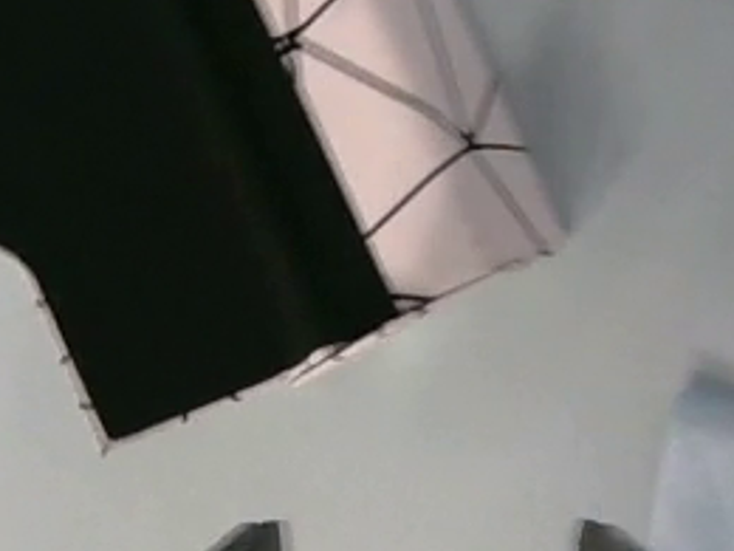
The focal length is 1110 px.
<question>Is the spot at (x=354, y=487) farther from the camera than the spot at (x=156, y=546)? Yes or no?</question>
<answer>no</answer>
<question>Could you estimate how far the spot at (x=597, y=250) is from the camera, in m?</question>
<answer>0.200</answer>
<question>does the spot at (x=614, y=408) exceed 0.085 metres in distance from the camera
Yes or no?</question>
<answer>yes</answer>
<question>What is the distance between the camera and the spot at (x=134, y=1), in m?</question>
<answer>0.234</answer>
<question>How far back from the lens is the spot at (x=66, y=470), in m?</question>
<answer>0.294</answer>
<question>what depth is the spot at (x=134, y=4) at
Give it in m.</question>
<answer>0.234</answer>
